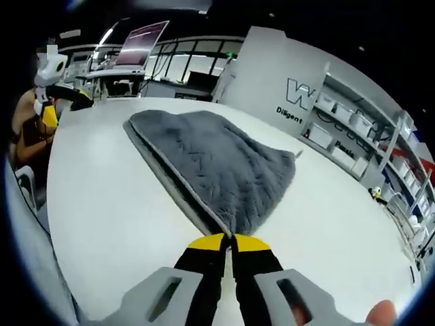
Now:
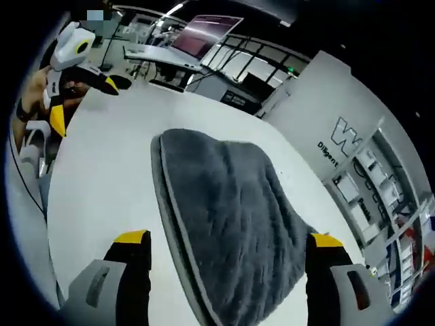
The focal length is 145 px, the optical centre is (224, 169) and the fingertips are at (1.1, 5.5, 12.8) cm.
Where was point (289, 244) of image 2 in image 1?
[262, 160]
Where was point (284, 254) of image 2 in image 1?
[258, 162]
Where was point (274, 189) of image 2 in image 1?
[233, 131]
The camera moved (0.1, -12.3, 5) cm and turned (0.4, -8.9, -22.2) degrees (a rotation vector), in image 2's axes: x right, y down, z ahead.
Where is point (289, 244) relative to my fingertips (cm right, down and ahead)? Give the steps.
Same point in image 1: (262, 160)
Lens distortion: too large to triangulate
Depth ≈ 22.7 cm
Right of the camera ≈ 12.2 cm
Down from the camera ≈ 14.3 cm
From the fingertips = (right, down, depth) − fingertips = (12.2, 14.3, 22.7) − (1.1, 5.5, 12.8) = (11.1, 8.8, 9.9) cm
Would closing now pinch that exact spot? no
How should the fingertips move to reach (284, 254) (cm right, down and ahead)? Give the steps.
Same point in image 1: (258, 162)
Lens distortion: too large to triangulate
Depth ≈ 20.5 cm
Right of the camera ≈ 10.5 cm
Down from the camera ≈ 14.9 cm
From the fingertips = (right, down, depth) − fingertips = (10.5, 14.9, 20.5) − (1.1, 5.5, 12.8) = (9.4, 9.4, 7.7) cm
Would closing now pinch that exact spot? no
